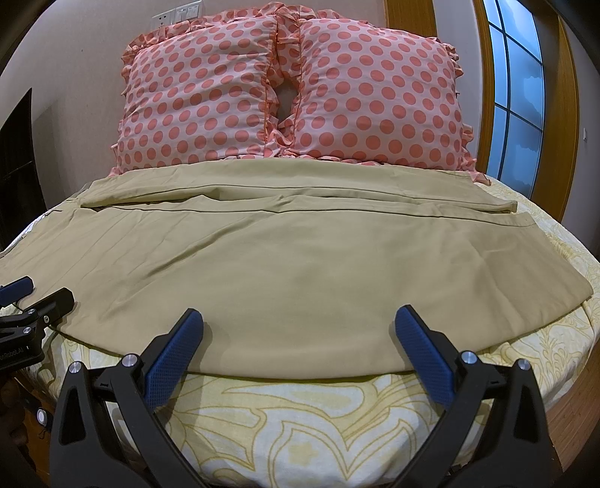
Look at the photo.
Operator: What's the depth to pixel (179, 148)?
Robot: 41.8 cm
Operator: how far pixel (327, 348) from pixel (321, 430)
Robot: 4.1 cm
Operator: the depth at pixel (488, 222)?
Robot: 21.1 cm
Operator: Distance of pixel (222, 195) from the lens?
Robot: 25.9 cm
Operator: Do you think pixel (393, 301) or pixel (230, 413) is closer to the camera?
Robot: Pixel (230, 413)
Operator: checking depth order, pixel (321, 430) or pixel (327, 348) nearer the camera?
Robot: Pixel (321, 430)
